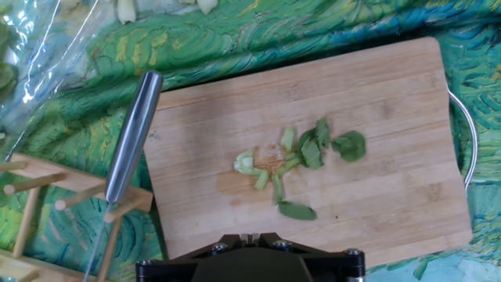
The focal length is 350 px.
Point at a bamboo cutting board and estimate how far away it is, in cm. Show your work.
Location: (376, 93)
Edge pixels: (157, 202), (452, 140)
Apparent span = √((452 - 157)² + (202 - 140)²) = 301 px
Actual span ≈ 33.3 cm
Distance = focal length × actual span / apparent span = 350 × 33.3 / 301 = 38.7 cm
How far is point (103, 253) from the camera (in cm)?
39.9
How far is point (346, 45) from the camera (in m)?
0.380
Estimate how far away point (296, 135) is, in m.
0.387
